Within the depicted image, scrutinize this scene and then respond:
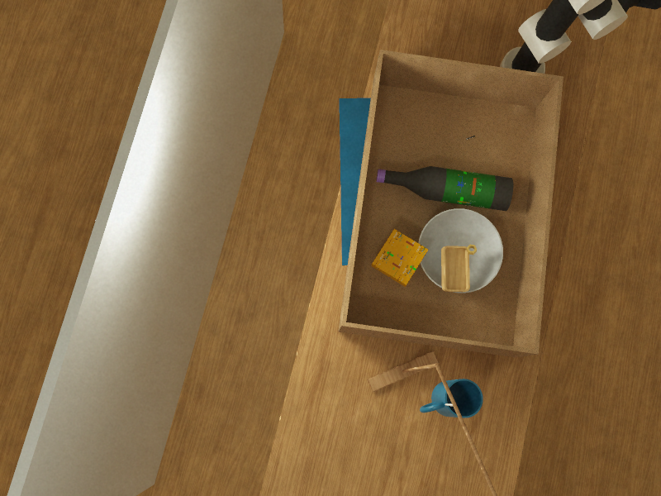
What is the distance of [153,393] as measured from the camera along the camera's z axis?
79.90 inches

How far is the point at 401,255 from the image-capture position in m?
1.643

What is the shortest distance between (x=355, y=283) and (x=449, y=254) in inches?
8.71

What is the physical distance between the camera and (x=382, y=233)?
172.7 cm

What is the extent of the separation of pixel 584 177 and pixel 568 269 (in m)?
0.334

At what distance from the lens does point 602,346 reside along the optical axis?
2541 millimetres

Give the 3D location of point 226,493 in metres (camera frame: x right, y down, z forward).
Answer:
(-0.332, 0.783, 2.419)

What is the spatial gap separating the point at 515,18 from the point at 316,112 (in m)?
0.967

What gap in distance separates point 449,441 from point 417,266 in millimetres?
389

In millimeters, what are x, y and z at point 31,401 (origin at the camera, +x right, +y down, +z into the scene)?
(-968, 497, 2452)

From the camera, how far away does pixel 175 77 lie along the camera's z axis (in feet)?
4.810

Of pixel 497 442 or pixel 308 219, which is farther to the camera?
pixel 308 219

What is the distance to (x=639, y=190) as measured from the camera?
2.645 meters

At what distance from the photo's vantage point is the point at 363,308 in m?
1.695

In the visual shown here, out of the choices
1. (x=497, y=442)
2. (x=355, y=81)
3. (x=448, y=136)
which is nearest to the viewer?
(x=497, y=442)

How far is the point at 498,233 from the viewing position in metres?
1.679
